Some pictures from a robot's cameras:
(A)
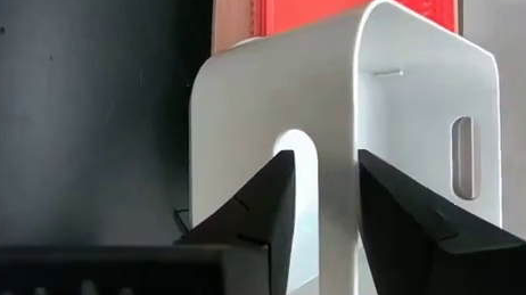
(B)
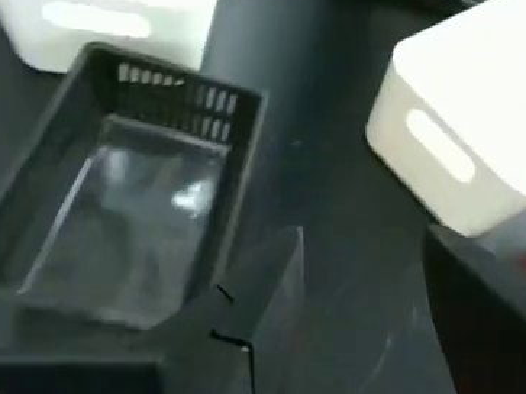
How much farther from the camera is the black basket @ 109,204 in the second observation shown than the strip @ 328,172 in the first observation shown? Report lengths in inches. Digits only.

7.2

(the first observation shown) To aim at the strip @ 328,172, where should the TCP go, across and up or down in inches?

left 0.1 / up 0.1

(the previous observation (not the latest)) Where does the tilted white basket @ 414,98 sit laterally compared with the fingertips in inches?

right 2.4

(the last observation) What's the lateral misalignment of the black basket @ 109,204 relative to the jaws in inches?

left 5.7

